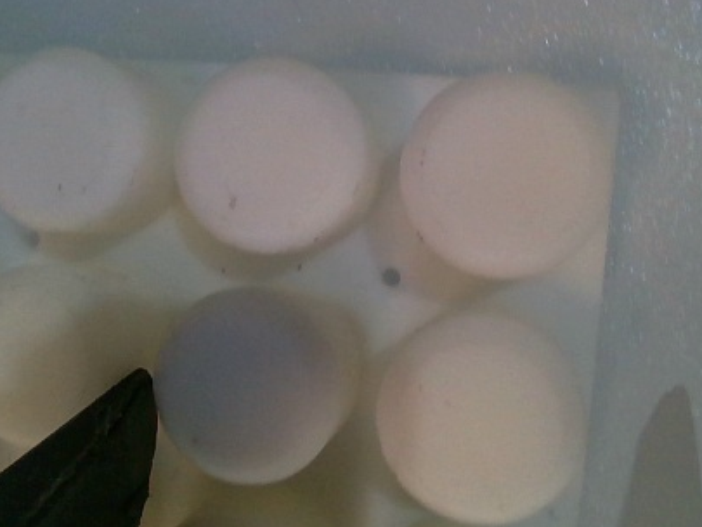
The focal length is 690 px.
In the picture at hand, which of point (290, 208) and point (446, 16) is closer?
point (290, 208)

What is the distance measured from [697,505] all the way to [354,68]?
94 mm

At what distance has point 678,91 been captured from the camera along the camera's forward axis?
11.1 cm

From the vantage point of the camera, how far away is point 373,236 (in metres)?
0.109

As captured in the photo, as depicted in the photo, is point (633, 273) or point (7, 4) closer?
point (633, 273)

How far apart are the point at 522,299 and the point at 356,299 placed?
26 millimetres

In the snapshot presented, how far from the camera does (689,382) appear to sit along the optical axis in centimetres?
11.1

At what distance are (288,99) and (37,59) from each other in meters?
0.039

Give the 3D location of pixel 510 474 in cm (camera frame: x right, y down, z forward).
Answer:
(2.0, 2.7, 8.7)

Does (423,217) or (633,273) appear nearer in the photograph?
(423,217)

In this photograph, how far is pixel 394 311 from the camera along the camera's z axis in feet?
0.356

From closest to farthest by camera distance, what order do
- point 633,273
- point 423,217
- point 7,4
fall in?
point 423,217 → point 633,273 → point 7,4

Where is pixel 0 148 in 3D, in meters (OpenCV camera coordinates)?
(-0.051, -0.017, 0.102)

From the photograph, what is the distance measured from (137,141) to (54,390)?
1.48 inches

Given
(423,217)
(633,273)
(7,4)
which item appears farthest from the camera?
(7,4)

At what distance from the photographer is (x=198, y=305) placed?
0.095 m

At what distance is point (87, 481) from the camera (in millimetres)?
81

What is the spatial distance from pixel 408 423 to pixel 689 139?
67 mm

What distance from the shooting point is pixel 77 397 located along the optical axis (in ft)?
0.330

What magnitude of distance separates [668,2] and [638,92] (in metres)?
0.016

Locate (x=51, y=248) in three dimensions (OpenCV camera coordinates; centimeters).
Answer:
(-5.0, -0.3, 11.8)

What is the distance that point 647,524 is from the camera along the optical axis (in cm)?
11.3

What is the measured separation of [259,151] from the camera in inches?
3.68
